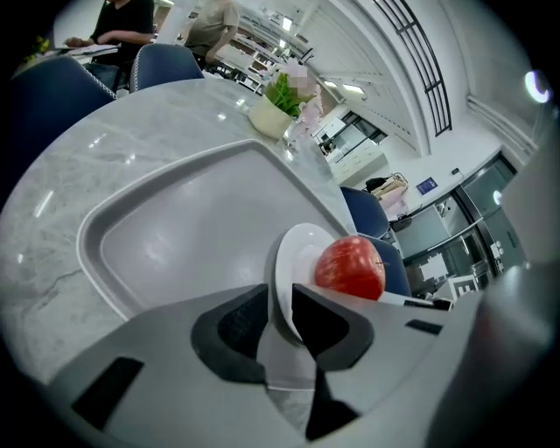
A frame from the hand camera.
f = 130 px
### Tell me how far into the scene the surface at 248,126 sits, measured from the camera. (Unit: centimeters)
Looks like 29.3 centimeters.

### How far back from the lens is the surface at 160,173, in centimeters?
It's about 8.4 centimeters away.

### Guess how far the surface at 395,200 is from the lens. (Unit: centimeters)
The depth is 236.6 centimeters.

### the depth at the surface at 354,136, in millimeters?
Around 3806 millimeters.

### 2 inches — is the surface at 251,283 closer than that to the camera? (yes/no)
No.

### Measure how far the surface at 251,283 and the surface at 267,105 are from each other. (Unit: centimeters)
Roughly 38.0 centimeters in a straight line.

